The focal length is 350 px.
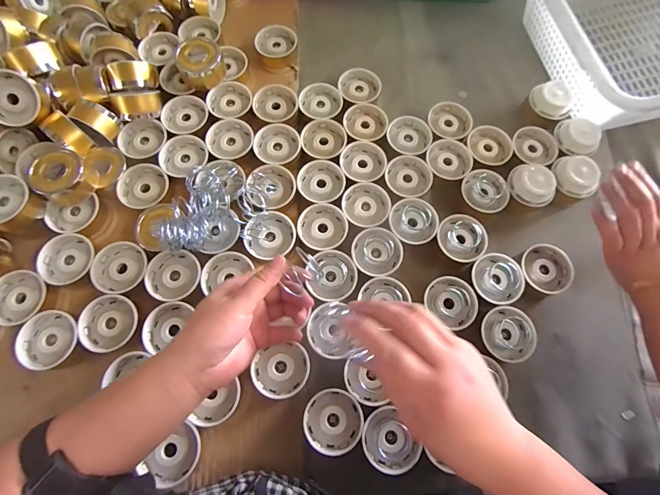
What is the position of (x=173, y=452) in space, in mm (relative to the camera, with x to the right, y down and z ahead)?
(-173, 226, 385)

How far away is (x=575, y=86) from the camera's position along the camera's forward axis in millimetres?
532

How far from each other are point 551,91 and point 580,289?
0.292 metres

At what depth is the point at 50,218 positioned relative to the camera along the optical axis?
470 mm

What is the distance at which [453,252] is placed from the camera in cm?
48.0

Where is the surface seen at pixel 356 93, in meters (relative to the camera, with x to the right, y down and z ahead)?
(0.042, -0.241, 0.548)

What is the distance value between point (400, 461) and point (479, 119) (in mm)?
505

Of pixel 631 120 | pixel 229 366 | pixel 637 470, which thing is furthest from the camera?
pixel 631 120

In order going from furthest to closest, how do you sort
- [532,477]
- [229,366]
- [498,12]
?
1. [498,12]
2. [229,366]
3. [532,477]

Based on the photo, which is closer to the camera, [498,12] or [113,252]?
[113,252]

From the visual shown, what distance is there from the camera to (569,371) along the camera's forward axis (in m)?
0.453

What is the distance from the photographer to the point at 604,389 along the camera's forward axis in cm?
44.2

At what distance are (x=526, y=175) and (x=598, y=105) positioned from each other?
170mm

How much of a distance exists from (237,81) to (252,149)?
0.429 ft

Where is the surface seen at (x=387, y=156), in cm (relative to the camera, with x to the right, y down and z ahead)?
(8.2, -13.1, 50.0)

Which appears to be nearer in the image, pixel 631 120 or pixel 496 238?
pixel 496 238

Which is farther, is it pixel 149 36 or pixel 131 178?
pixel 149 36

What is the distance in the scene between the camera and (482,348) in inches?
16.88

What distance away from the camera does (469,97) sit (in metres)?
0.576

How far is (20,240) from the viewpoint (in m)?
0.468

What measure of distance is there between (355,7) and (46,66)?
1.643ft

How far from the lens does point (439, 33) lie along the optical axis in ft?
2.044

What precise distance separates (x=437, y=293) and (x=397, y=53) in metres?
0.424
